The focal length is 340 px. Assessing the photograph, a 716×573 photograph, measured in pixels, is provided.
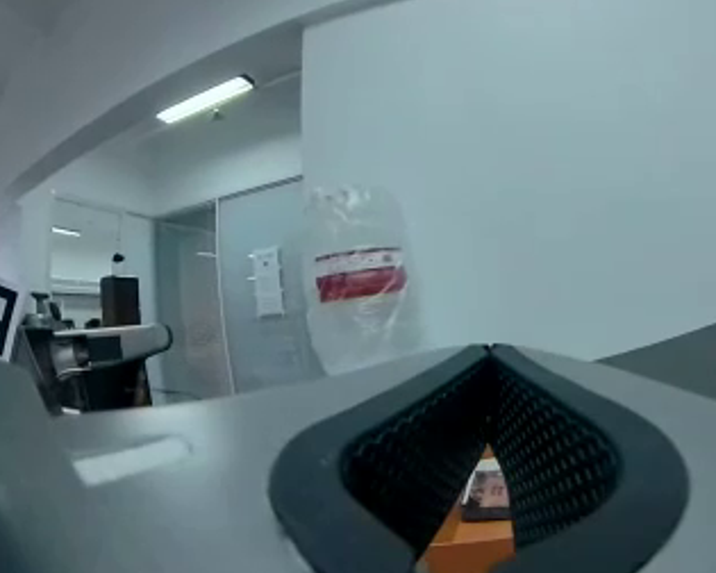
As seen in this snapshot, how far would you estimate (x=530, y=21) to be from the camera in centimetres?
74.3

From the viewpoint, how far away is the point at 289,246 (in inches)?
126.44

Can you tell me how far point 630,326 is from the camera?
27.67 inches

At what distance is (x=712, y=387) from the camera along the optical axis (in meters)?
0.387

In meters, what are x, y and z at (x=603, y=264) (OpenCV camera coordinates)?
(0.600, -0.023, 0.721)

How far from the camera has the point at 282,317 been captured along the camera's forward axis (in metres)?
3.316

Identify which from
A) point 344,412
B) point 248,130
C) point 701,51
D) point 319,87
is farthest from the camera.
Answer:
point 248,130

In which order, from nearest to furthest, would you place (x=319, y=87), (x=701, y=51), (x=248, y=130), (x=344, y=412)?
1. (x=344, y=412)
2. (x=701, y=51)
3. (x=319, y=87)
4. (x=248, y=130)

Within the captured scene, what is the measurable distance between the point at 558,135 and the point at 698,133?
0.425m

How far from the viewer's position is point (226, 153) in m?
3.245

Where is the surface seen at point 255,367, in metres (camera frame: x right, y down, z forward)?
(-0.962, 0.758, 3.517)

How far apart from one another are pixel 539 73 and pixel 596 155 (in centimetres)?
30.4

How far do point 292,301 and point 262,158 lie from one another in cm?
125.5

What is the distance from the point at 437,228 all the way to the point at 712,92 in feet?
3.045

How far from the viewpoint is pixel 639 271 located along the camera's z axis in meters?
0.678

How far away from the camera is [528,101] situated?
77.2 centimetres

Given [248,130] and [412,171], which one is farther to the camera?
[248,130]

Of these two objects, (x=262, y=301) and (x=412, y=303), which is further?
(x=262, y=301)

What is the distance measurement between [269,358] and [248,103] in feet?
7.588

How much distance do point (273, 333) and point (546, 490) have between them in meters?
3.415

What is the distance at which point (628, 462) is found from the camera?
4.9 cm

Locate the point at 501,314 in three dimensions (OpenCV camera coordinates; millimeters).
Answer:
(355, 86, 852)

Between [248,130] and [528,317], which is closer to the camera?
[528,317]
